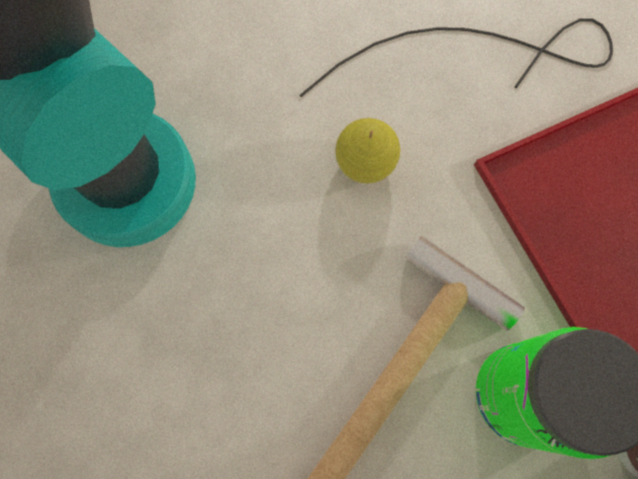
Along the camera's viewing axis, the jar at [568, 394] is 36.3 cm out.
The depth of the hammer at [415, 351] is 47.7 cm.
Pixel [90, 219] lies at roughly 49.9 cm from the camera.
Pixel [82, 338] is at a depth of 50.4 cm.
A string stretched from pixel [519, 362] to pixel [426, 258] would measure 13.3 cm.
The jar at [568, 394] lies at a distance from the hammer at [415, 351] of about 13.9 cm.
